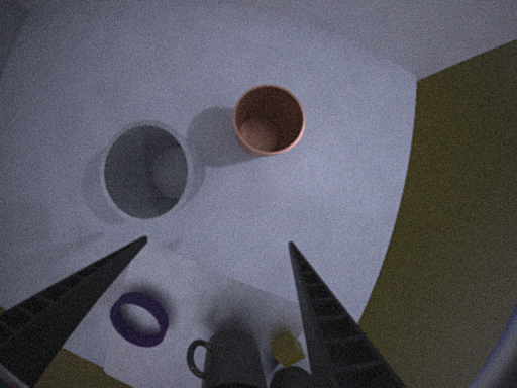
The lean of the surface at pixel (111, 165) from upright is 0 degrees.
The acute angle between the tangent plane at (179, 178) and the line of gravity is 90 degrees.
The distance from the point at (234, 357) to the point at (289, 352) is 9 cm.
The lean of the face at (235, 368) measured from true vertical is 0 degrees.
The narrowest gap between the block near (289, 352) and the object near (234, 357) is 2 cm.
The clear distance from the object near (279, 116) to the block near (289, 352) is 27 cm.
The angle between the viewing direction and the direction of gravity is 8 degrees.
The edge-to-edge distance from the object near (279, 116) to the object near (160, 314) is 25 cm.
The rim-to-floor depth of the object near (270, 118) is 10 cm.
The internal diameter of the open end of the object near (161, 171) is 8 cm.
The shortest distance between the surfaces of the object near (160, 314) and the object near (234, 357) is 4 cm.
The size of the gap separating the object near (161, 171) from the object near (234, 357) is 19 cm.
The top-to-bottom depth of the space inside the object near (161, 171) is 11 cm.
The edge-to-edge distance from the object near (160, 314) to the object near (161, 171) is 15 cm.
